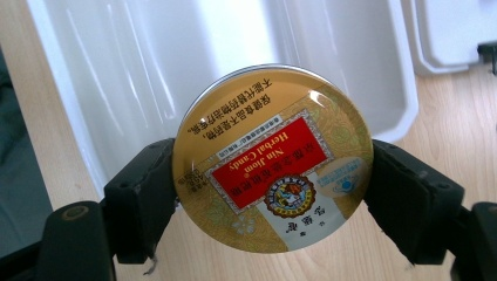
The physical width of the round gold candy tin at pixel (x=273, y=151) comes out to 6.7 cm.
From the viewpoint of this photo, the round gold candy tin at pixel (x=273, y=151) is 8.4 cm away.
